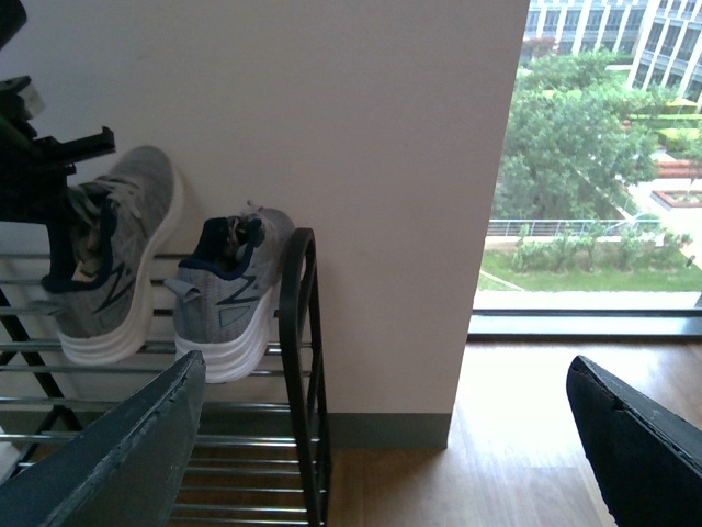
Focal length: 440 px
Input: Looking at the image, is the floor sneaker seen at (95, 284) situated on the gripper's left or right?
Output: left
Input: how much further does the gripper need to advance to be level with the floor sneaker seen at (95, 284)
Use inches. Number only.
Output: 9.6
